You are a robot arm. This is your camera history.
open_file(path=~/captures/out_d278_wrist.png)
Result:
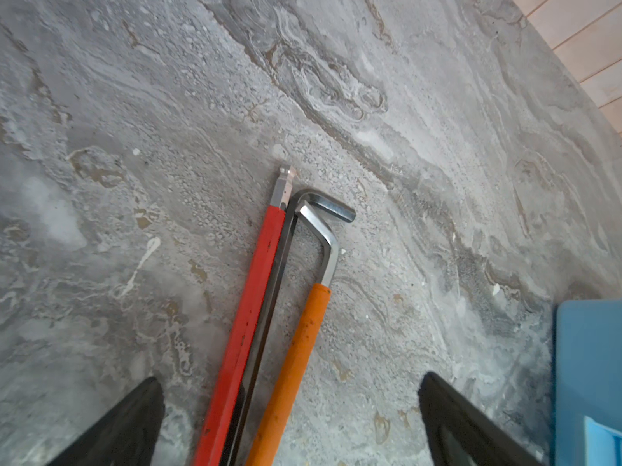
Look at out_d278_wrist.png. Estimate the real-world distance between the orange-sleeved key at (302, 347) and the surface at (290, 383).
17 millimeters
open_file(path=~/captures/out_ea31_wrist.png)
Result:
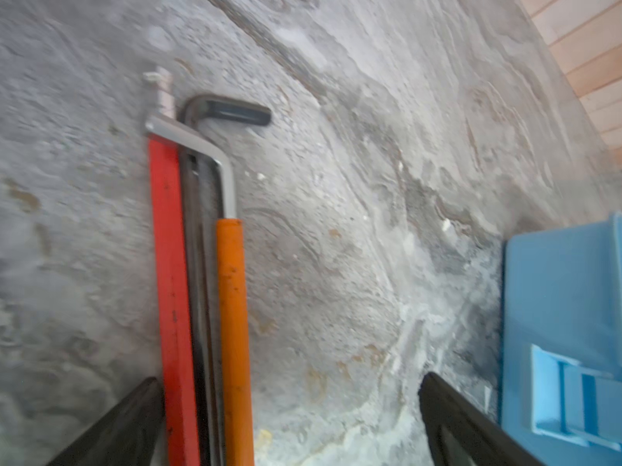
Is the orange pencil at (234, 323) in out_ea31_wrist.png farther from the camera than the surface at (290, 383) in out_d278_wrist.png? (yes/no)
no
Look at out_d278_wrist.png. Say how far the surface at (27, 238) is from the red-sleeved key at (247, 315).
97 millimeters
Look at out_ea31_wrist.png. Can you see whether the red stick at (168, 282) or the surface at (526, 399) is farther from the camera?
the surface at (526, 399)
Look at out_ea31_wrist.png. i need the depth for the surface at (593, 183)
481 millimeters
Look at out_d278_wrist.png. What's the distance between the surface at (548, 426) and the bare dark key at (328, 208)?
271 millimeters
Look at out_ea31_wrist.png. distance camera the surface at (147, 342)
95 millimeters
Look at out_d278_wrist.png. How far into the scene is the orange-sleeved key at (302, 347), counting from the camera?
135 millimeters
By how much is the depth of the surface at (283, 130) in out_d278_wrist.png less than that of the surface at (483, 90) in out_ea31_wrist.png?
125 millimeters
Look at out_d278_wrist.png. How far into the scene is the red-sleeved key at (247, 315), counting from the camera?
126 millimeters
